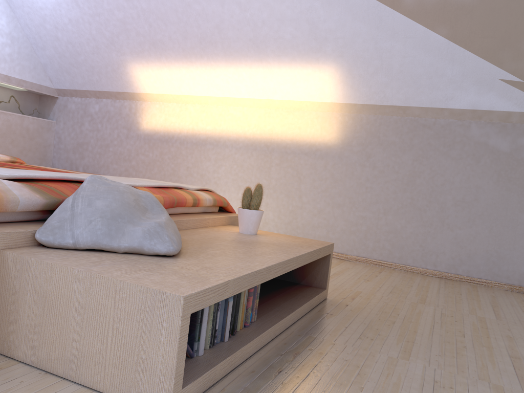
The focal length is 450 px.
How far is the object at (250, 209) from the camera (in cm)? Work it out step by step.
Endpoints: (256, 184), (256, 234)
True size ~ 26.7 cm
Size in pixels = 234 - 184 = 50 px
Distance = focal length * true size / size in pixels = 450 * 26.7 / 50 = 240.3 cm
